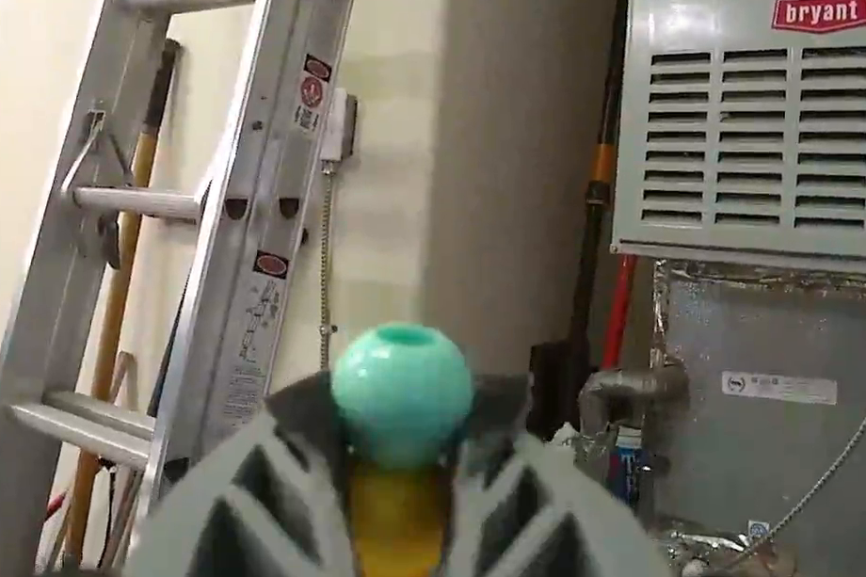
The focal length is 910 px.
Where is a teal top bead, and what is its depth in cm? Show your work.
Location: (403, 389)
Edges: (381, 325), (430, 465)
Span in the image = sqrt((430 - 381)**2 + (465 - 325)**2) = 148 px
Actual span ~ 1.6 cm
Distance = focal length * actual span / span in the image = 910 * 1.6 / 148 = 9.8 cm
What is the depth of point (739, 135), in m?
1.11
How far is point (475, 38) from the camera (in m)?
1.44
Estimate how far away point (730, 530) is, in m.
1.22
